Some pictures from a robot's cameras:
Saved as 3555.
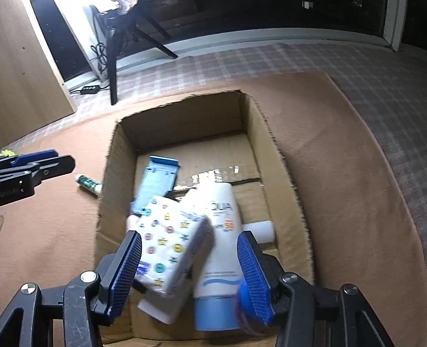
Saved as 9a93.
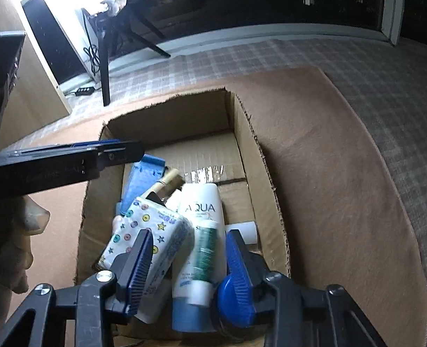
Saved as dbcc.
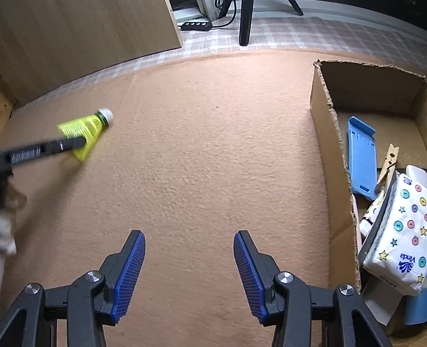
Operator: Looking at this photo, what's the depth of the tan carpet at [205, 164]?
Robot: Approx. 22.2 cm.
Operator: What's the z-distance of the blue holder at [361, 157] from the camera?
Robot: Approx. 16.8 cm.
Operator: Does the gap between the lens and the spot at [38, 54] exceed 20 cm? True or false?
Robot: True.
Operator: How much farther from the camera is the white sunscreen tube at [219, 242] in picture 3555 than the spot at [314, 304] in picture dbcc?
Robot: 11.4 cm.
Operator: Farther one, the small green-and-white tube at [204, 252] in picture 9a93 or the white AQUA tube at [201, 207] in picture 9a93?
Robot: The white AQUA tube.
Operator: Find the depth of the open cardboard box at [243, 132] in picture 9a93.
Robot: Approx. 22.9 cm.
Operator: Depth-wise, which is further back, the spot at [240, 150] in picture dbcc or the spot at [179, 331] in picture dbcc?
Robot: The spot at [240, 150] in picture dbcc.
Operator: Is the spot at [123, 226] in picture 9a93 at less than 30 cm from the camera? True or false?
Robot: True.
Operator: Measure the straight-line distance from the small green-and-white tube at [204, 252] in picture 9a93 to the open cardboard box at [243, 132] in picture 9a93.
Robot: Approx. 12.9 cm.
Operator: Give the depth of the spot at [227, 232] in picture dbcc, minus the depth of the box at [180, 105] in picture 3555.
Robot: -6.6 cm.
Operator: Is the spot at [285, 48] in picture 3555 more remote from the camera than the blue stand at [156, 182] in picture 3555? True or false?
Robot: True.
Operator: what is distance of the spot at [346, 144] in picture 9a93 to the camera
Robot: Approx. 25.1 cm.
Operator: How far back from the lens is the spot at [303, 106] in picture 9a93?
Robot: Approx. 29.7 cm.
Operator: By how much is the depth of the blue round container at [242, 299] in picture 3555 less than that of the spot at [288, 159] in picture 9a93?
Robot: 10.5 cm.
